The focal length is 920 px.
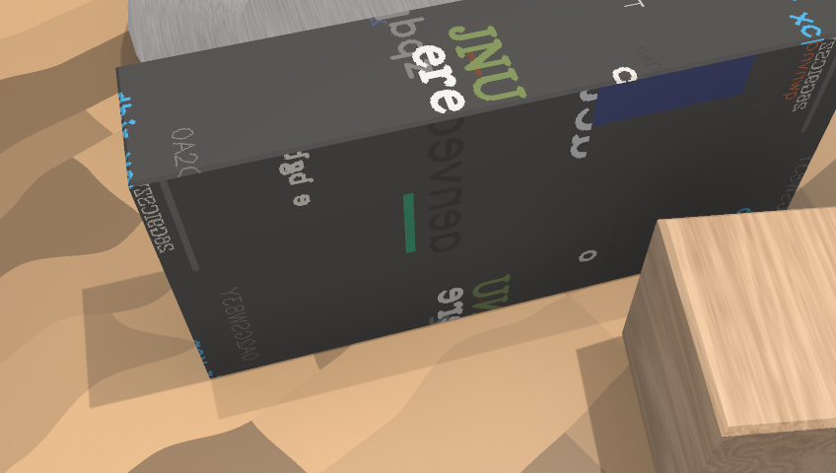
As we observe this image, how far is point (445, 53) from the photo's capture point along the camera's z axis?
214mm

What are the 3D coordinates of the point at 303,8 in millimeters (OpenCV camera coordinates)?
(-44, -87, 351)

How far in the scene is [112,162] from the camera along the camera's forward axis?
1.023 feet

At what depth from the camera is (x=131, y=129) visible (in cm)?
20.2

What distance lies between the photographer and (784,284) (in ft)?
0.688

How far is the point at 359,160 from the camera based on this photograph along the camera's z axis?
0.673ft

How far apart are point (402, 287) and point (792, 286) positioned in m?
0.098

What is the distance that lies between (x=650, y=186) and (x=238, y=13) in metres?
0.182

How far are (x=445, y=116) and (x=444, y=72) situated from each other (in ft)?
0.045

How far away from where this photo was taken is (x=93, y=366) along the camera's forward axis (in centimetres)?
26.5

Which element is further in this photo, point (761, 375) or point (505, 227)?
point (505, 227)

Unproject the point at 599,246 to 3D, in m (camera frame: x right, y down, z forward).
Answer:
(0.052, 0.003, 0.261)

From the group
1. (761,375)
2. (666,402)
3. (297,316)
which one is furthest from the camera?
(297,316)

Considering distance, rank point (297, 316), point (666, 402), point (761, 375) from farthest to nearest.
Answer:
1. point (297, 316)
2. point (666, 402)
3. point (761, 375)

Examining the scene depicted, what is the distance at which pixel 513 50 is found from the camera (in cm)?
21.4

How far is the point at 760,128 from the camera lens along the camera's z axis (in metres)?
0.237

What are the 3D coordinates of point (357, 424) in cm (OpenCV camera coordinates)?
(-1.7, 5.2, 25.3)

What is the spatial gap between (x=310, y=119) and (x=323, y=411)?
0.091m

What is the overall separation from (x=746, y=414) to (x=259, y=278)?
0.118 m

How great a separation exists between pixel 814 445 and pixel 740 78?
86mm

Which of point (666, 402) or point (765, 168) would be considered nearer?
point (666, 402)

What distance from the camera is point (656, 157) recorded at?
234 millimetres
